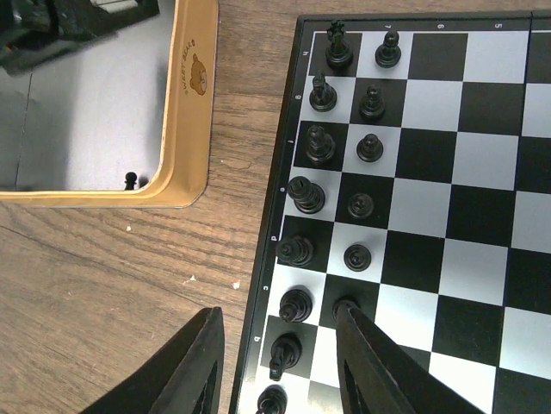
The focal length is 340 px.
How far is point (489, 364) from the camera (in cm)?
17.5
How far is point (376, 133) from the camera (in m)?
0.21
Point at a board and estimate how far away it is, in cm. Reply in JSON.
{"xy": [454, 285], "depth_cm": 18.5}
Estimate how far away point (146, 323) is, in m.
0.25
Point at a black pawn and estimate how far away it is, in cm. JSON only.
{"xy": [389, 53], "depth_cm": 20.5}
